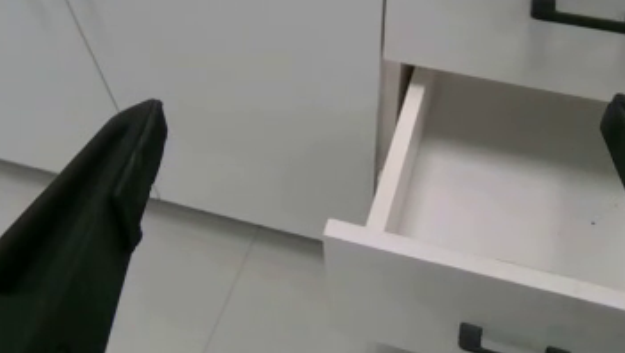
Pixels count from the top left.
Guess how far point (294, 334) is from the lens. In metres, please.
0.985
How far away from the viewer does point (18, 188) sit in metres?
1.187
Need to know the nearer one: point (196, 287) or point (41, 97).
point (41, 97)
